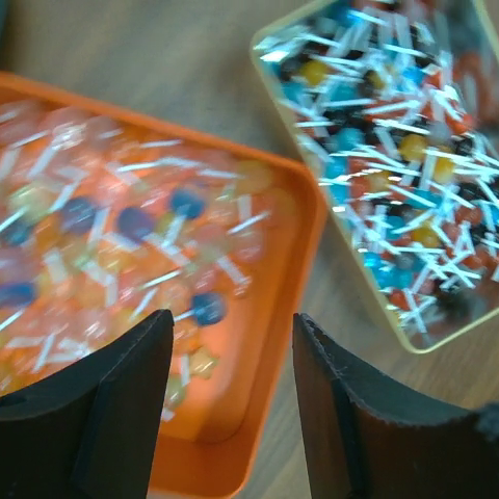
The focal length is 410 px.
How far would the fingers have to move in a straight line to touch the gold tin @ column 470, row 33? A rough figure will do. 216mm.
Relative to the gripper, how far over to the left or right is the orange tray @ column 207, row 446? A rough figure will do. 22mm left.
